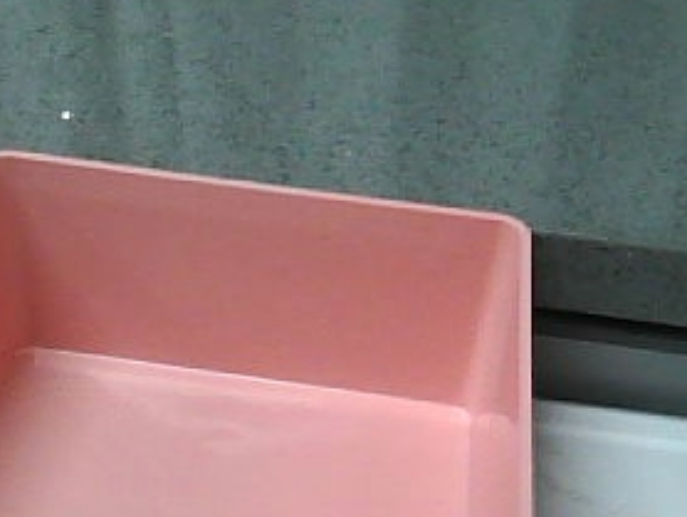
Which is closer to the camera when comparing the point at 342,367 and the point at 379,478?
the point at 379,478

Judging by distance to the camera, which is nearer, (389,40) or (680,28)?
(389,40)

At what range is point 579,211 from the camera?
0.539m

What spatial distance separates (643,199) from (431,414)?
138 mm

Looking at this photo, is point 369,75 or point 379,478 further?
point 369,75

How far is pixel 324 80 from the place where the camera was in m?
0.645

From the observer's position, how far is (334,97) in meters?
0.627

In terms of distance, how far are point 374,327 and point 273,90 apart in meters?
0.155

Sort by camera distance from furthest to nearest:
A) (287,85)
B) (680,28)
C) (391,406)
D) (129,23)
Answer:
(680,28), (129,23), (287,85), (391,406)

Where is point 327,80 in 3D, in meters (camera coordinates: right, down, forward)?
(-0.008, -0.094, 0.645)

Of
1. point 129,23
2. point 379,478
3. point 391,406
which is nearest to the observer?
point 379,478

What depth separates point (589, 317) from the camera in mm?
552

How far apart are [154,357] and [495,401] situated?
171 mm

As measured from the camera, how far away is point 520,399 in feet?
1.348

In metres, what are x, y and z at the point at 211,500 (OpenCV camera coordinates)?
(-0.054, 0.099, 0.488)

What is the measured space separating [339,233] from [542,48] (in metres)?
0.254

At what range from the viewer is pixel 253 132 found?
582 mm

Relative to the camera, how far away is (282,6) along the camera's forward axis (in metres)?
0.736

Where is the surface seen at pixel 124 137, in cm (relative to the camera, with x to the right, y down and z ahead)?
(-10.2, -5.6, 56.7)

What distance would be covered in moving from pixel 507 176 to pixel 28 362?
23.8cm

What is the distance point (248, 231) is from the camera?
52.0 centimetres

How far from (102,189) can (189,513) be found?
0.467 ft

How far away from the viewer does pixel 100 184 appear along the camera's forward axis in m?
0.516
